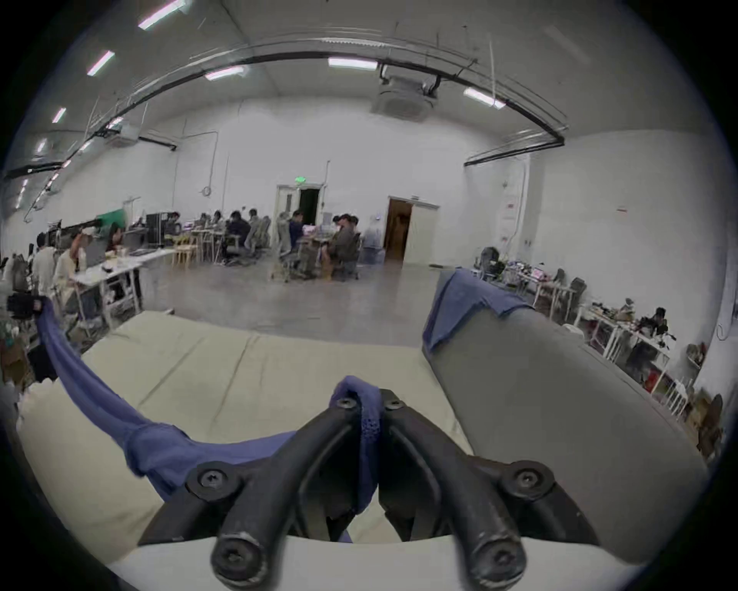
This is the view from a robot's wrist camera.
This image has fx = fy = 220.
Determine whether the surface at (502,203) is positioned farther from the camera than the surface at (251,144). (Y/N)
Y.
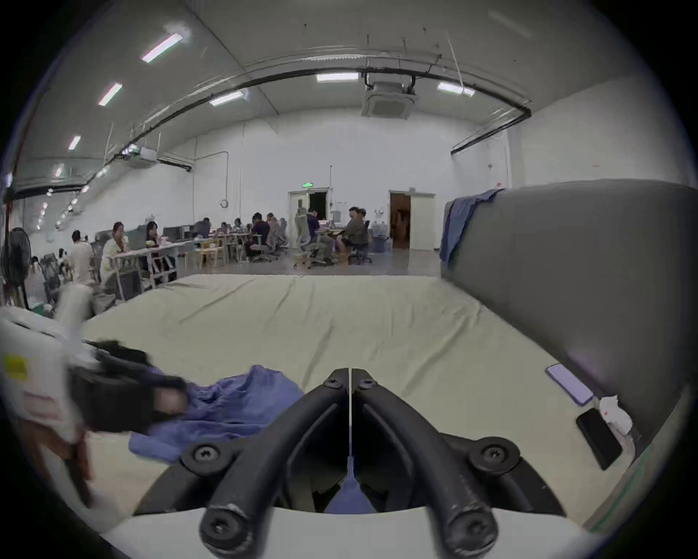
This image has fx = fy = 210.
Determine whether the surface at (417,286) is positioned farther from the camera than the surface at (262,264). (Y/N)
N.
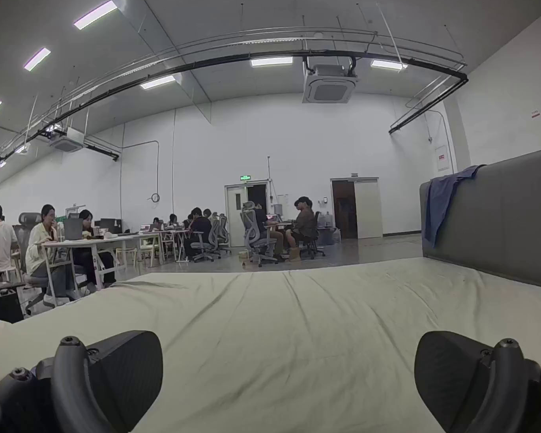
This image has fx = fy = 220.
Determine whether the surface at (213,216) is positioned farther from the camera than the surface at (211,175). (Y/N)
N.
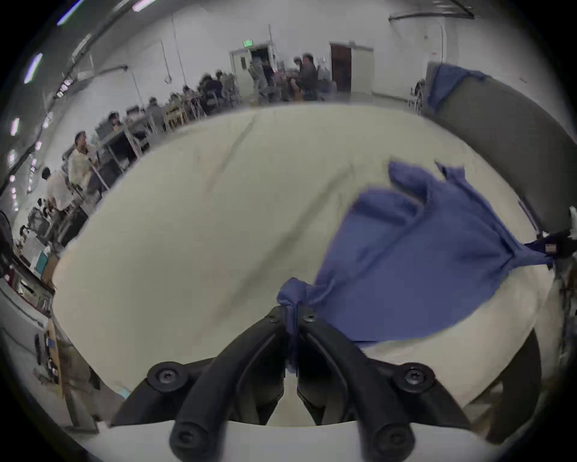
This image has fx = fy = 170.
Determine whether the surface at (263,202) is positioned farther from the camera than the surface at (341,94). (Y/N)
N.
